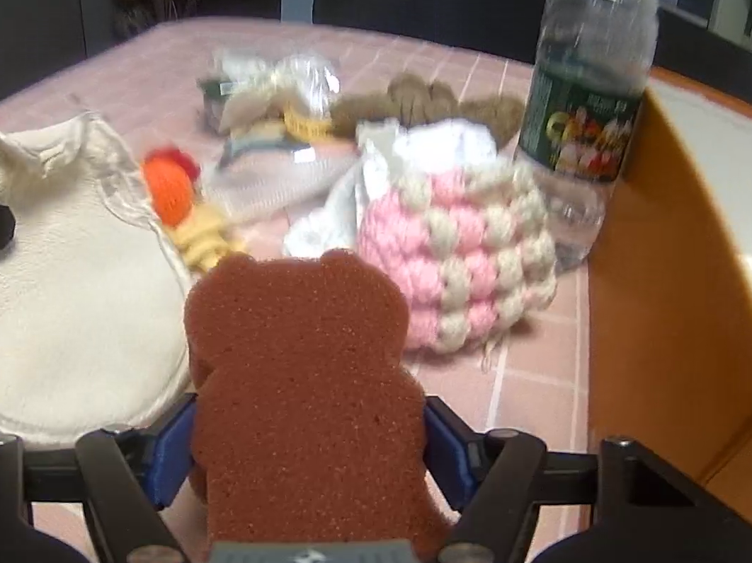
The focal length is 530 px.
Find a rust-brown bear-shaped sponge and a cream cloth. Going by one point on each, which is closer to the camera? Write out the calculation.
Rust-brown bear-shaped sponge: pixel (306, 443), depth ≈ 12.9 cm
Cream cloth: pixel (55, 338), depth ≈ 17.5 cm
Depths: 12.9 < 17.5
Answer: rust-brown bear-shaped sponge
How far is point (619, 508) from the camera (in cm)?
6.8
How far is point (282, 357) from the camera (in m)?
0.149
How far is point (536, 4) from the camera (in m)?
0.620
